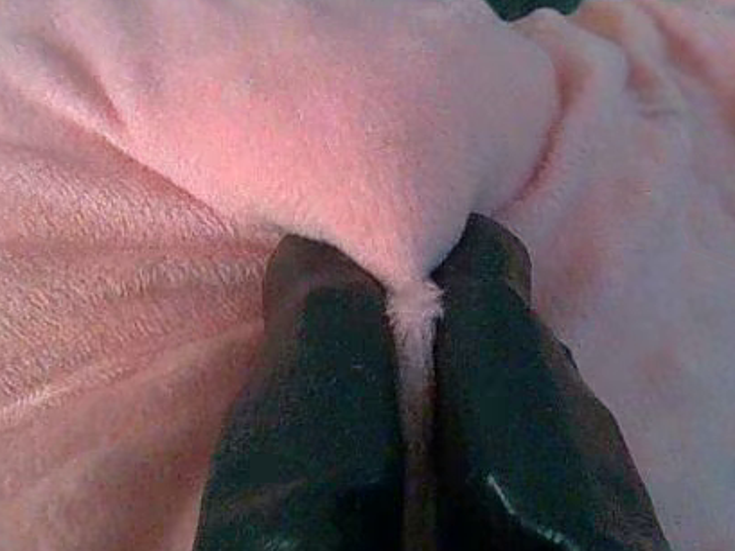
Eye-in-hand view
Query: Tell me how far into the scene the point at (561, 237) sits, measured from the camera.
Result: It's about 4.5 in away.
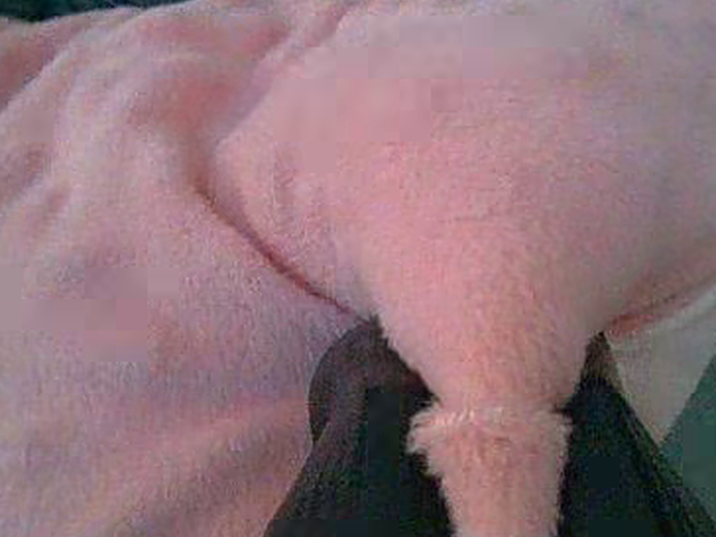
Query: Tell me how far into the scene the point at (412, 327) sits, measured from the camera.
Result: It's about 2.8 in away.
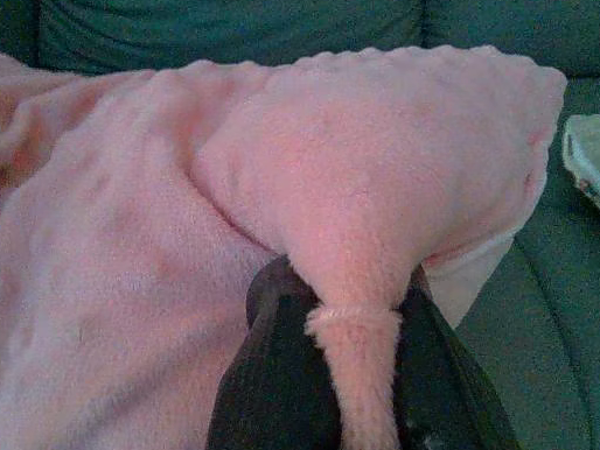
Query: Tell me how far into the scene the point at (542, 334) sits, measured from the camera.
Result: It's about 9.8 in away.
